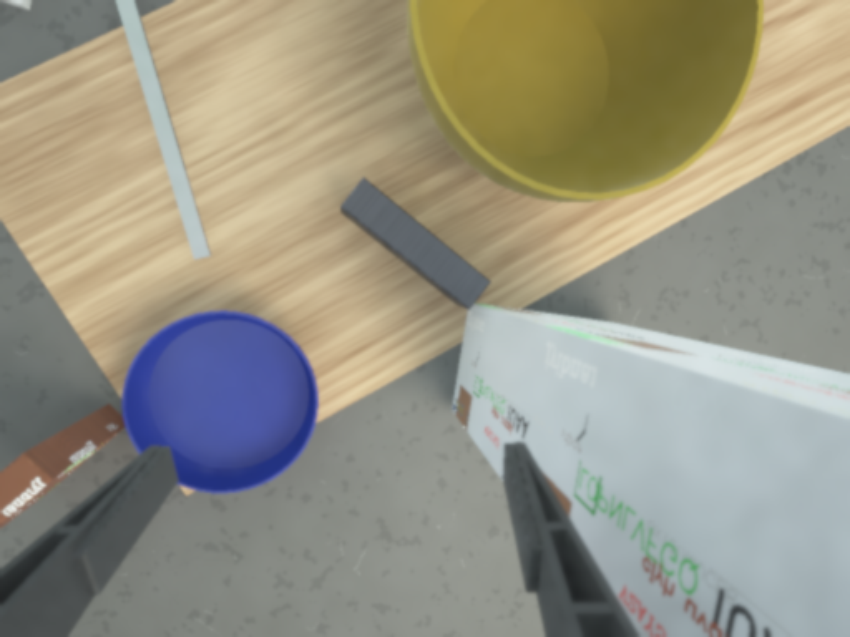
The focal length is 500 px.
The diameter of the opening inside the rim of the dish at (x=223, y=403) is 9.2 cm.
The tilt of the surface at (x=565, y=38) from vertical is 90 degrees.
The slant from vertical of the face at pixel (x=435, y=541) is 90 degrees.
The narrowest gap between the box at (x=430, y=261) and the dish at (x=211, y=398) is 6.7 cm.
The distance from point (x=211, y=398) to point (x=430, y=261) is 13.9 cm.
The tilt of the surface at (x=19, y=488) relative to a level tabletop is 0 degrees.
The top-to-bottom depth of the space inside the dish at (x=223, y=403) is 1.6 cm.
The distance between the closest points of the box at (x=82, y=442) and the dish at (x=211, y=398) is 0.8 cm.
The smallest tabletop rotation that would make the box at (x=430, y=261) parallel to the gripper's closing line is 39 degrees.
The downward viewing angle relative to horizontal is 79 degrees.
